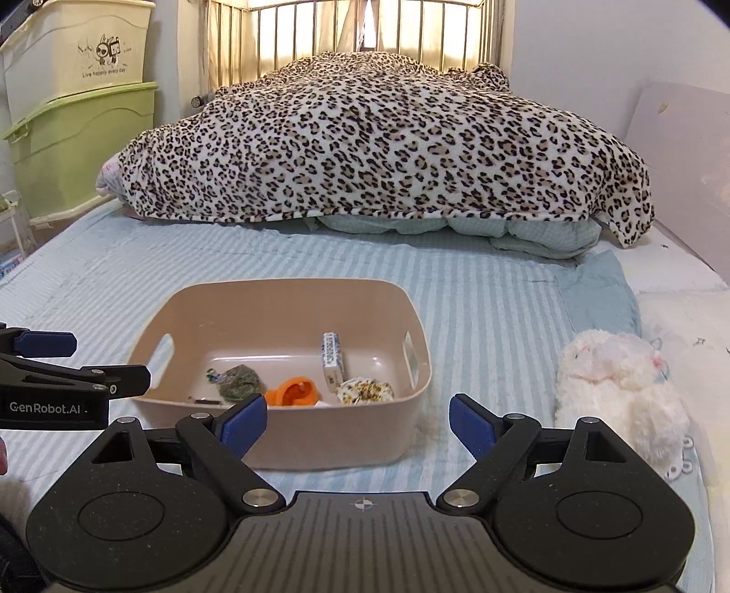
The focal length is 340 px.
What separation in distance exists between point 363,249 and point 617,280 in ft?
1.781

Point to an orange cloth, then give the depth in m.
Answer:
(294,393), 0.378 m

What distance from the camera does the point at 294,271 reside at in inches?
24.59

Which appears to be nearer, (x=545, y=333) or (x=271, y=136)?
(x=545, y=333)

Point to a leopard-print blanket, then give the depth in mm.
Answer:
[383, 142], 611 mm

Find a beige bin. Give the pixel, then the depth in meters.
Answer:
(320, 438), 0.274 meters

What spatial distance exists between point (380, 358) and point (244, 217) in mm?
524

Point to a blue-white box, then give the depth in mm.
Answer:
(331, 355), 398 mm

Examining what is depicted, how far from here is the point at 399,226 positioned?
746 millimetres

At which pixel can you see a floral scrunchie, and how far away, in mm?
(365, 390), 388 mm

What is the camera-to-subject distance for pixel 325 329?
43.7 centimetres

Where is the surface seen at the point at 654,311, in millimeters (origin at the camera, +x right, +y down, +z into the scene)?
(551, -18, 471)

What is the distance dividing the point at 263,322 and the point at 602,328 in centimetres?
56.1

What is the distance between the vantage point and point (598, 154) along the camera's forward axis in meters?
0.512

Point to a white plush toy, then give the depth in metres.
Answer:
[621, 388], 0.285 metres

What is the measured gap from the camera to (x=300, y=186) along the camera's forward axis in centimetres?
68.6

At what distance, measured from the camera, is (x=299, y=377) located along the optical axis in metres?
0.382

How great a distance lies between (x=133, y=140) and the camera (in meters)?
0.765

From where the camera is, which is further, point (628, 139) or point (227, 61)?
point (227, 61)

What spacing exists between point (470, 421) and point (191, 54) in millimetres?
1844

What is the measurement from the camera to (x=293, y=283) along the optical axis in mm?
406

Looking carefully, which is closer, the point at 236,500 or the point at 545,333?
the point at 236,500

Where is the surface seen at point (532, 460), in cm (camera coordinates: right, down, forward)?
(4.8, 3.9, 8.2)
